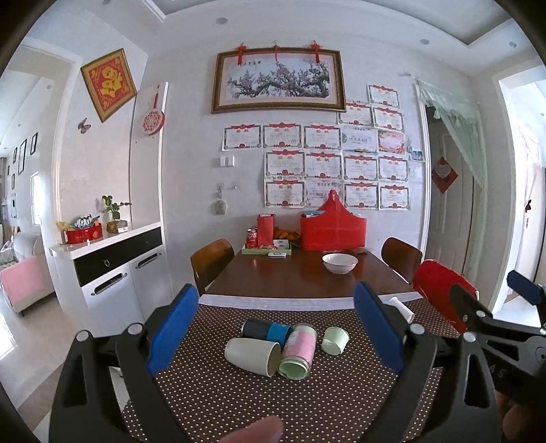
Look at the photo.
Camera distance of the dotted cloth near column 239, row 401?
0.30 metres
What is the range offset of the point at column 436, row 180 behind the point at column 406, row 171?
0.57 metres
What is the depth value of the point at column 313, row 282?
0.87 metres
